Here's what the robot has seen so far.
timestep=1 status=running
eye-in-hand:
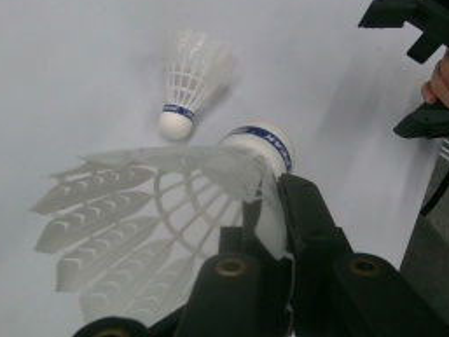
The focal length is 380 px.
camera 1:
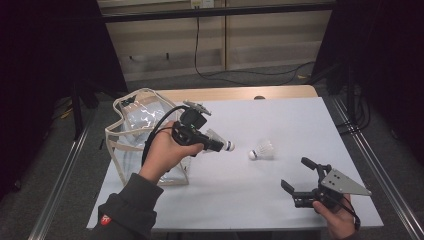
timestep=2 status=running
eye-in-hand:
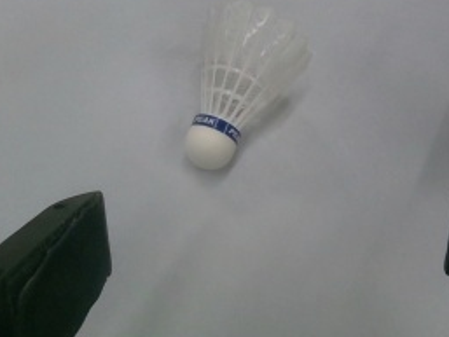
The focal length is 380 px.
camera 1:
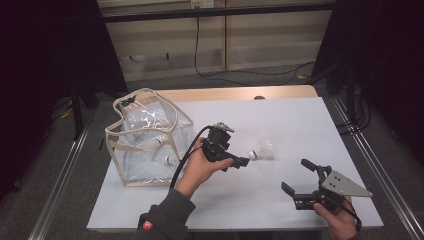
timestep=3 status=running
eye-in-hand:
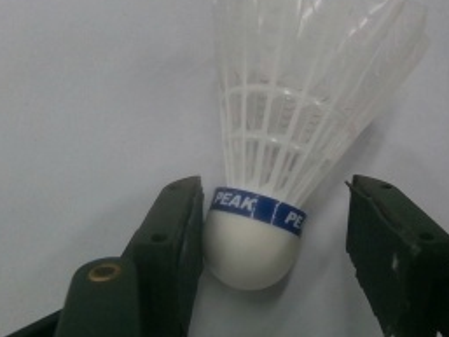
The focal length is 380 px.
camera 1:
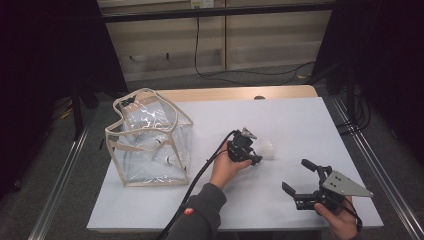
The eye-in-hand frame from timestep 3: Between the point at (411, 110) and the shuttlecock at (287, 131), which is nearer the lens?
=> the shuttlecock at (287, 131)
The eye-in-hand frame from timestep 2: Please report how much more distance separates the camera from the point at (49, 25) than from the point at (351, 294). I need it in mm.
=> about 33 millimeters
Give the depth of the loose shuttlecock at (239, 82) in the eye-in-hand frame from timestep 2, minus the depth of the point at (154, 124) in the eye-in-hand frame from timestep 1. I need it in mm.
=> -126 millimeters
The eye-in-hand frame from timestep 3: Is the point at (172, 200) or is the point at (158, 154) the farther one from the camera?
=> the point at (158, 154)
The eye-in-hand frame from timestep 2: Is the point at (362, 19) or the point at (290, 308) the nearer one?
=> the point at (290, 308)
